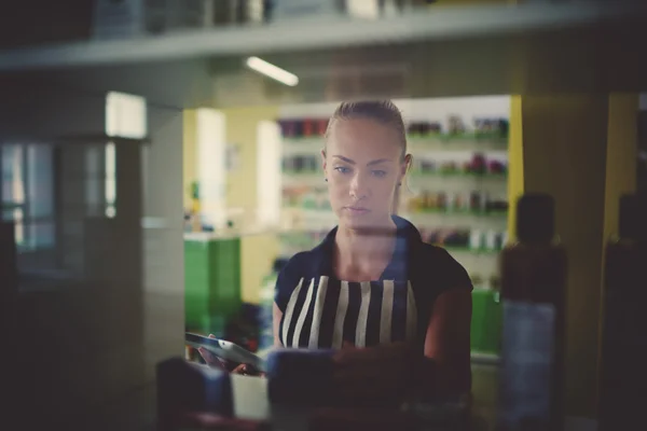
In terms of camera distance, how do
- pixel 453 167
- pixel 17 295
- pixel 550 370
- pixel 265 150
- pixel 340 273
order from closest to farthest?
pixel 550 370, pixel 17 295, pixel 340 273, pixel 265 150, pixel 453 167

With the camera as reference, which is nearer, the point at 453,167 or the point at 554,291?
the point at 554,291

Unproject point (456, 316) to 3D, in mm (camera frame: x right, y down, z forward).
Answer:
(257, 195, 1013)

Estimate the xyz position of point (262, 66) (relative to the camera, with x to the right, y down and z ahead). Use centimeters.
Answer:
(-9, -22, 76)

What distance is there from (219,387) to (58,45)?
54 cm

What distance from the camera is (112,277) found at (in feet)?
3.30

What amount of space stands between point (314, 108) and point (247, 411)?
2.13 ft

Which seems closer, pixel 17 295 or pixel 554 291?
pixel 554 291

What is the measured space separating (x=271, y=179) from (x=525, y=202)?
4.82ft

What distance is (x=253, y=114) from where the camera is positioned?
1.26m

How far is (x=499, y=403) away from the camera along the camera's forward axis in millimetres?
584

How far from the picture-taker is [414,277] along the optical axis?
1044 mm

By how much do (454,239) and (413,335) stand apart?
263cm

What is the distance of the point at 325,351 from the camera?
83 centimetres

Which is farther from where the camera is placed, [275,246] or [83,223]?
[275,246]

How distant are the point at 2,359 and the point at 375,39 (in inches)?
32.3

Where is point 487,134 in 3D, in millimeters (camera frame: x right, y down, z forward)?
(1135, -562, 3617)

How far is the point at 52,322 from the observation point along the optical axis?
0.95 metres

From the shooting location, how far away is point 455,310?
101cm

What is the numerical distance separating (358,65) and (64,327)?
0.70 metres

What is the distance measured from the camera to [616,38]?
1.91 feet

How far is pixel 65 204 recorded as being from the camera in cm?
97

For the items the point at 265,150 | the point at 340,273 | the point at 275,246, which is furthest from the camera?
the point at 265,150
